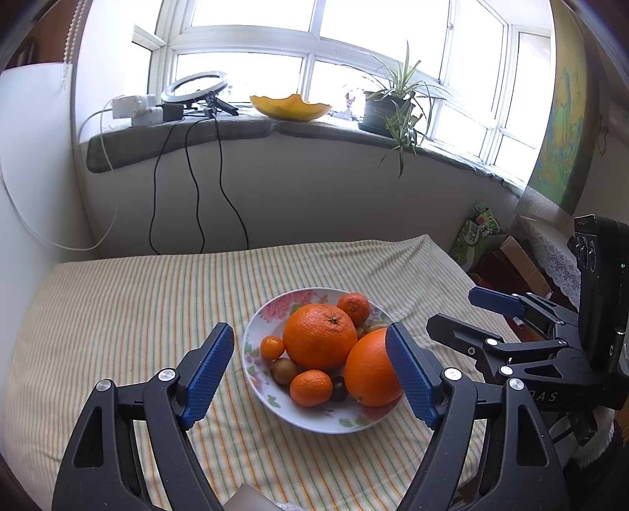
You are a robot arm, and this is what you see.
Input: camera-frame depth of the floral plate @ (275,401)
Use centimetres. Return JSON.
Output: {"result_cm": 18.5}
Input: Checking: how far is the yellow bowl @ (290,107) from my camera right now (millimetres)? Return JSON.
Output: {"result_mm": 417}
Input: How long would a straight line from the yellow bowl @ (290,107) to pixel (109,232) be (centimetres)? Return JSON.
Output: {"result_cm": 49.7}
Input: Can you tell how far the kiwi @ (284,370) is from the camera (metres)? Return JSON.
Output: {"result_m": 0.207}
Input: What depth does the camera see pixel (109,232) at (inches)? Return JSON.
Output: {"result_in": 16.6}
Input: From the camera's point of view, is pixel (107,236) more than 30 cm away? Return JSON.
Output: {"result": true}
